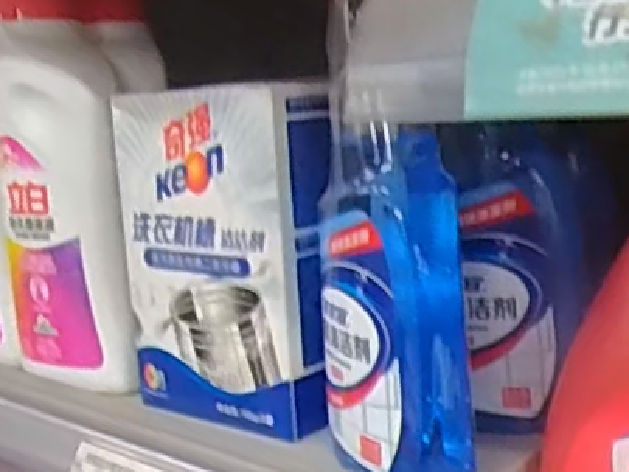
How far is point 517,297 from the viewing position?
390 millimetres

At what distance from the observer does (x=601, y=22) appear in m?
0.221

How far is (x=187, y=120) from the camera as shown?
0.431m

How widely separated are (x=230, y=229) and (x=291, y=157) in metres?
0.045

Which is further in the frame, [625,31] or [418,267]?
[418,267]

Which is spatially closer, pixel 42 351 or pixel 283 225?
pixel 283 225

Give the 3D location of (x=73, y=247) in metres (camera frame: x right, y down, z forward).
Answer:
(-0.131, 0.006, 0.490)

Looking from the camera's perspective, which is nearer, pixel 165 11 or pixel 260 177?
pixel 260 177

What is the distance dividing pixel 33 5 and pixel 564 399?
1.211 ft

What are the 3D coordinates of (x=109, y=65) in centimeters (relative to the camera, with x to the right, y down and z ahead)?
(-11.6, -9.6, 50.7)

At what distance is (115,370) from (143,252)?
0.084 meters

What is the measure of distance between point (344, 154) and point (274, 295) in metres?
0.084

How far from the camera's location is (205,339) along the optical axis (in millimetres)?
440

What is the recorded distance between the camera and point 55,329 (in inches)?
20.14

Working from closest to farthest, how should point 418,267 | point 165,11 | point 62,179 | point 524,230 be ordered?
point 418,267
point 524,230
point 62,179
point 165,11

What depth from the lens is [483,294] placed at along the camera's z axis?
39.5 centimetres

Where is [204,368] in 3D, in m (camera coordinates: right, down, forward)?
(-0.055, 0.066, 0.445)

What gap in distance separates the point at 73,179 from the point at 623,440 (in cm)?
31.4

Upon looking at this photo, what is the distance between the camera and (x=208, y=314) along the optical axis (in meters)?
0.433

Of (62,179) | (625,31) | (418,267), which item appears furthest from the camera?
(62,179)

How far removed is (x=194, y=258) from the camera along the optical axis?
0.437 metres

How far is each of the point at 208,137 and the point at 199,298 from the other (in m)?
0.079

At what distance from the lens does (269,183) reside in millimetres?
397
